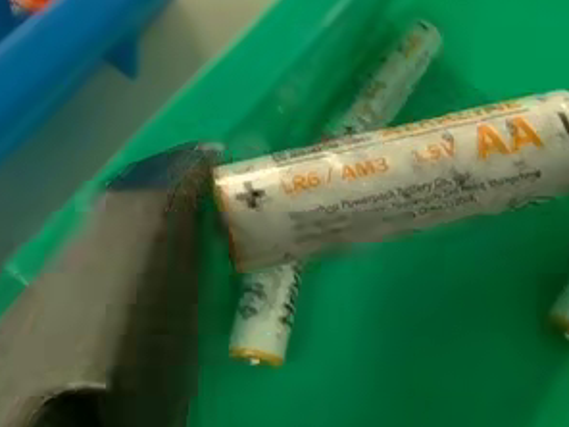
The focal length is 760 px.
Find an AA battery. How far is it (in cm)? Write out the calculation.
Location: (406, 174)
Edges: (397, 128), (420, 227)
Span in the image = √((420 − 397)² + (227 − 128)²) = 102 px
True span ≈ 1.3 cm
Distance = focal length × true span ÷ span in the image = 760 × 1.3 ÷ 102 = 9.7 cm
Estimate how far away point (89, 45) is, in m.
0.15
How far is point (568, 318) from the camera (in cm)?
19.0
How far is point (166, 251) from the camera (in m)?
0.07
